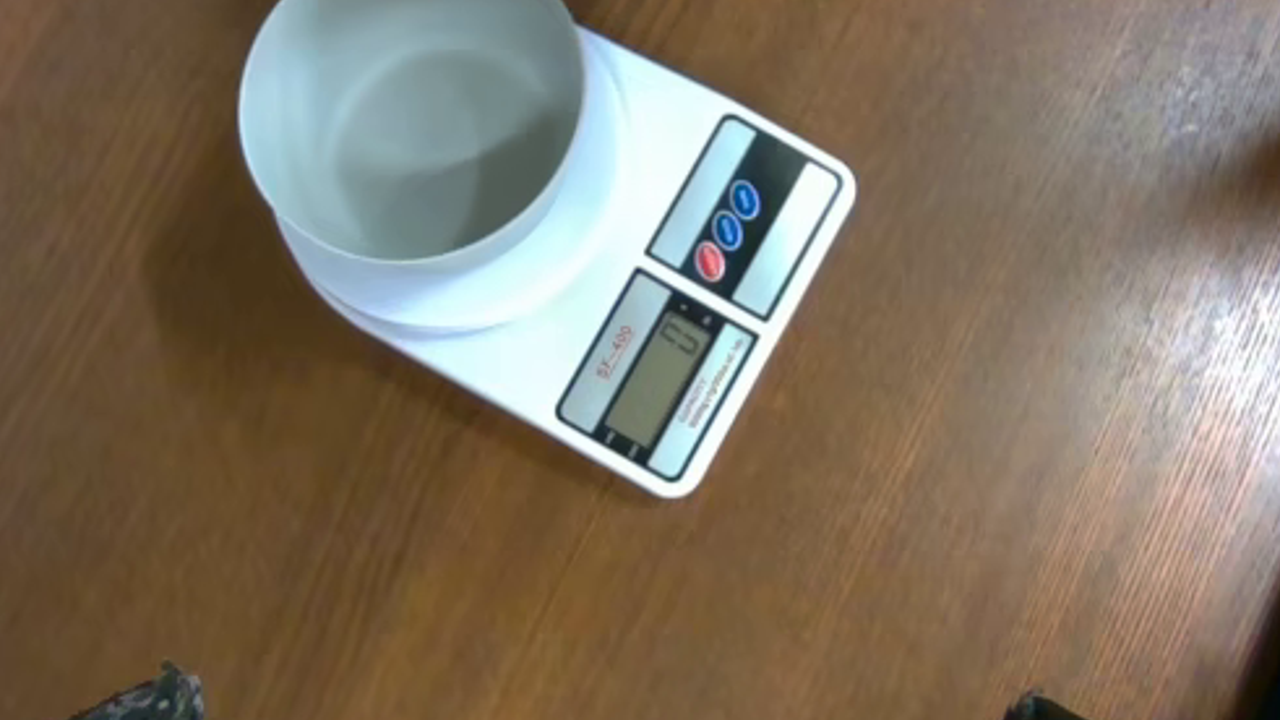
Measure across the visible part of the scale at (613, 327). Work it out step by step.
Real size ≈ 15.2 cm
Edges: (471, 389), (653, 64)
Size in the image = √((653 − 471)² + (389 − 64)²) = 372 px
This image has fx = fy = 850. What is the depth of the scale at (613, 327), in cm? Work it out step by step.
Depth = focal length × real size / size in the image = 850 × 15.2 / 372 = 34.7 cm
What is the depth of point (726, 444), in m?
0.345
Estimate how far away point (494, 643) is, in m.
0.341
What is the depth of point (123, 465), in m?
0.364
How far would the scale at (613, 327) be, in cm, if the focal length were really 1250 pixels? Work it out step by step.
Depth = focal length × real size / size in the image = 1250 × 15.2 / 372 = 51.1 cm
